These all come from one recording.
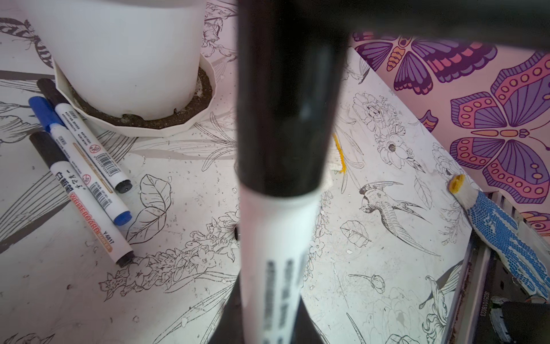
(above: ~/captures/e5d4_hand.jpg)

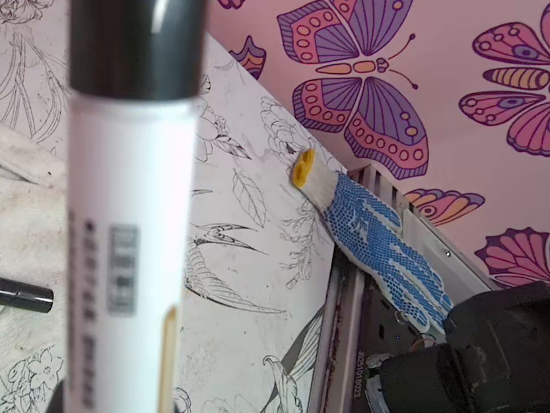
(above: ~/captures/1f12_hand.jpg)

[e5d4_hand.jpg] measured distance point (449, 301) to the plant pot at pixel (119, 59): 47 centimeters
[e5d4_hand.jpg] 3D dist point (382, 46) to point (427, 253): 47 centimeters
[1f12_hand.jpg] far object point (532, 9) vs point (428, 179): Point (428, 179)
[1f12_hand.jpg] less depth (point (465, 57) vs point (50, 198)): Point (50, 198)
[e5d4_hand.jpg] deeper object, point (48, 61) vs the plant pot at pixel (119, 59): Point (48, 61)
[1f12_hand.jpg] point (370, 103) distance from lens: 64 centimeters
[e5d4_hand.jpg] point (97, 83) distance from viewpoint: 17 centimeters
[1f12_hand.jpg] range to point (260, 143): 52 centimeters
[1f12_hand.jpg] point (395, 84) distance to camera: 62 centimeters
